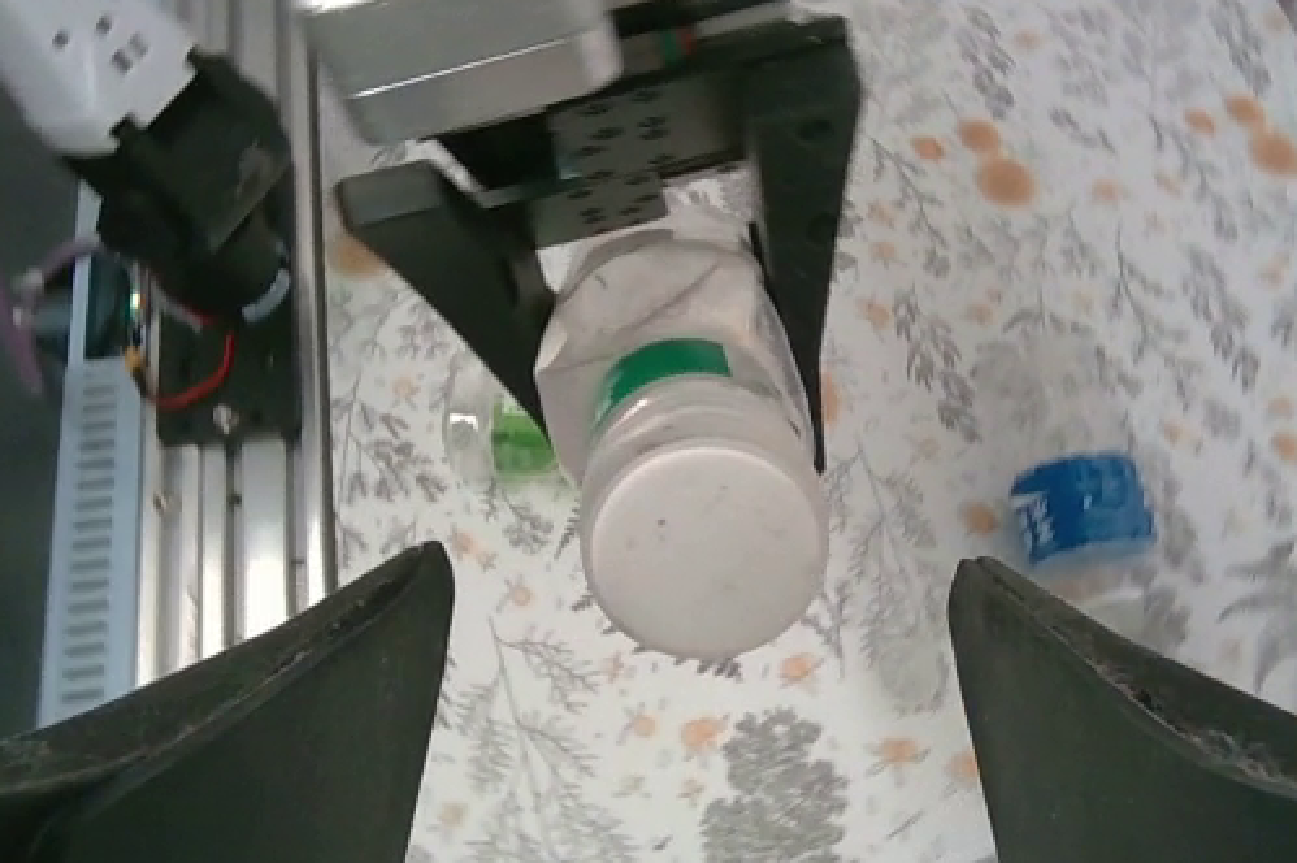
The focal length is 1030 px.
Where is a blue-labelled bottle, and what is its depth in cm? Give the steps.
Pixel: (1085, 515)
Edge pixels: (1008, 504), (1139, 471)
Apparent span = √((1139 - 1008)² + (504 - 471)²) = 135 px
Real span ≈ 6.6 cm
Distance = focal length · real span / apparent span = 1030 · 6.6 / 135 = 50.4 cm
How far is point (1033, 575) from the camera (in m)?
0.541
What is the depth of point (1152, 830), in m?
0.082
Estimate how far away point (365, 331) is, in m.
0.573
